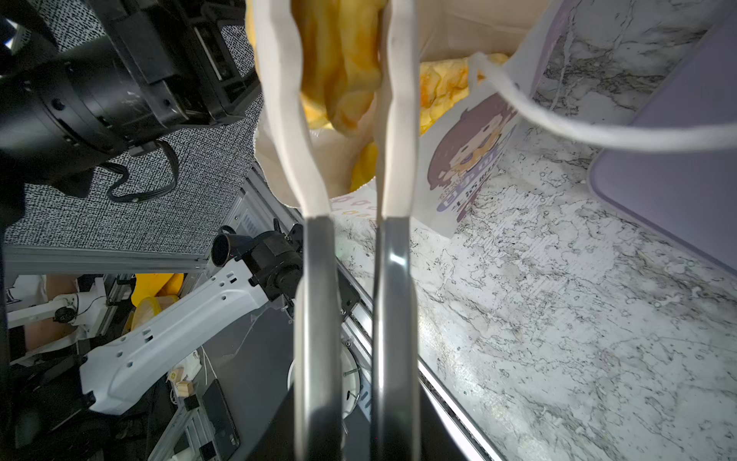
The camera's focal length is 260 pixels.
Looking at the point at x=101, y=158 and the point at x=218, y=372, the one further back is the point at x=218, y=372.
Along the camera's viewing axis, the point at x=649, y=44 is 290 millimeters out.
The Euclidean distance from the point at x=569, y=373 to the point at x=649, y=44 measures 359 millimeters.
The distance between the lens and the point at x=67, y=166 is 171 millimeters.
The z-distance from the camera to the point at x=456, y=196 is 241 millimeters.
